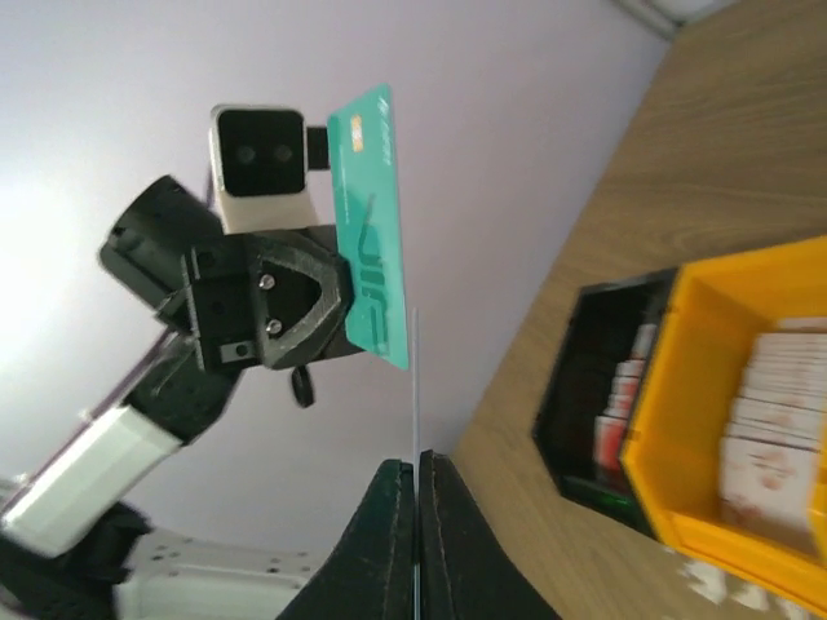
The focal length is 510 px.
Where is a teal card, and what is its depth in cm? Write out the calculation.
Position in the image: (359, 129)
Edge pixels: (358, 99), (379, 355)
Apparent size = sqrt((379 - 358)**2 + (355 - 99)**2) = 257 px
Real size ~ 8.3 cm
Depth = focal length * real size / apparent size = 510 * 8.3 / 257 = 16.5 cm
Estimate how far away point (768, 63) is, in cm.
47.5
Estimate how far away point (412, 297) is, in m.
0.744
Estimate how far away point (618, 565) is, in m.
0.386
